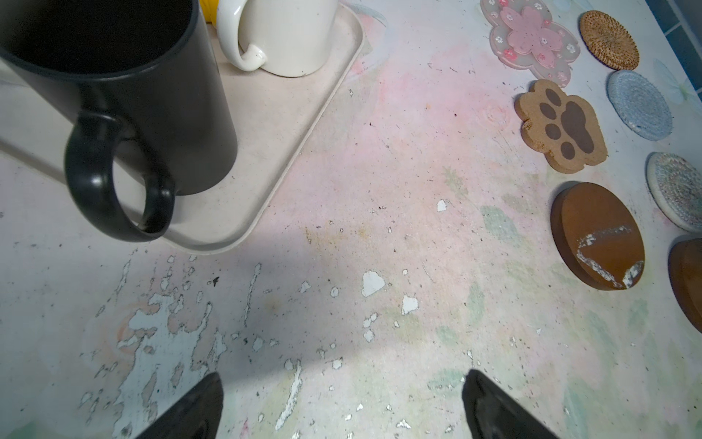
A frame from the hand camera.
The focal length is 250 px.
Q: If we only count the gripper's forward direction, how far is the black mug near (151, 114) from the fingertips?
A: around 5.9 cm
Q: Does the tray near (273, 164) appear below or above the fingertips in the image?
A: above
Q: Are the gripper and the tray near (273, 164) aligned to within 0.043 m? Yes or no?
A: no
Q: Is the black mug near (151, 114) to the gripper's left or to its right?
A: left
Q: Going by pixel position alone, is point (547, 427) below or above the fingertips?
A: below
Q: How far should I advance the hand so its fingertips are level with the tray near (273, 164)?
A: around 14.3 cm
